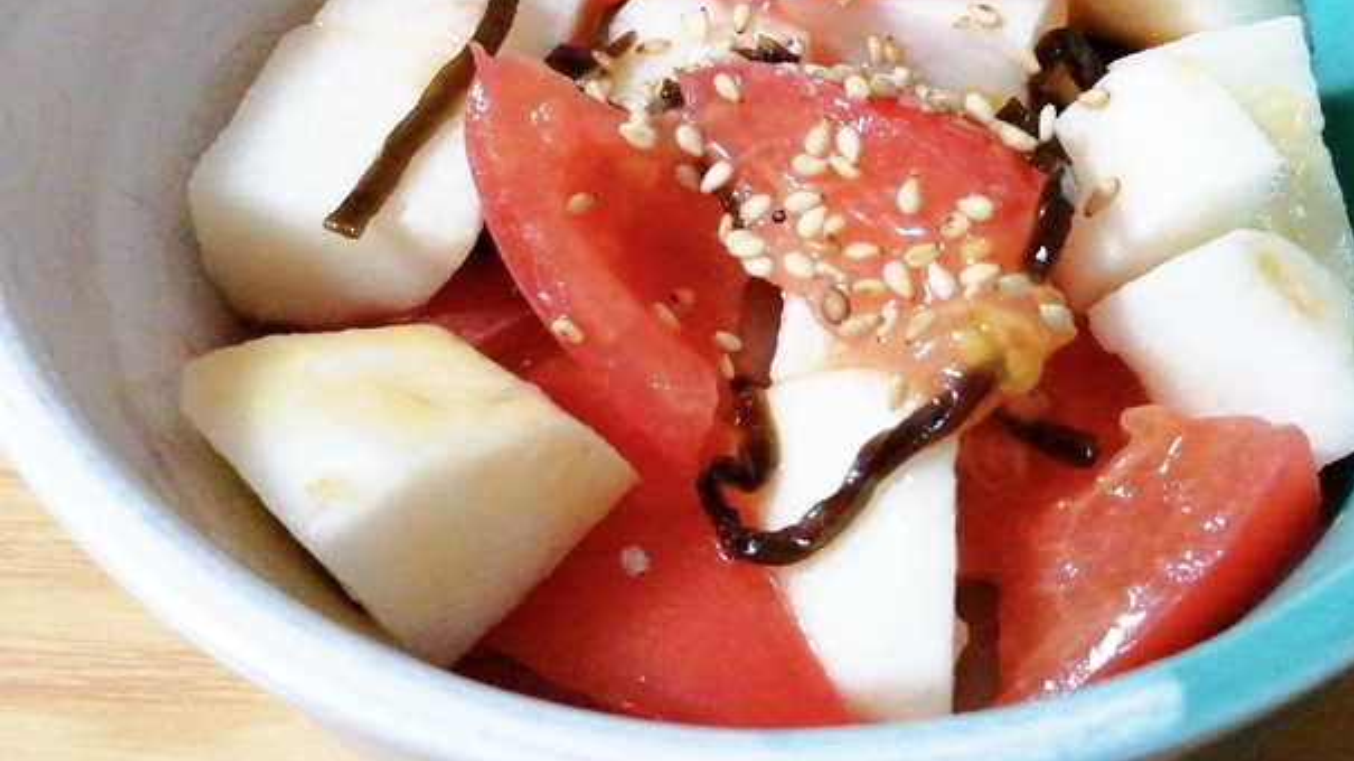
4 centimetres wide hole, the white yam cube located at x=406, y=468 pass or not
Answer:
Yes
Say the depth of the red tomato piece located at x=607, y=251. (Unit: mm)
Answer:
204 millimetres
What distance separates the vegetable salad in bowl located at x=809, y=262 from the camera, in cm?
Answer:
20.3 centimetres
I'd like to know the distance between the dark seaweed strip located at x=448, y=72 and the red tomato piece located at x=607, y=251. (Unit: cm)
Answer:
2.2 centimetres
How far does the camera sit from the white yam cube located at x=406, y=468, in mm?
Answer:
186 millimetres
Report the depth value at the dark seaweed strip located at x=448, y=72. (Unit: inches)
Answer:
8.4 inches
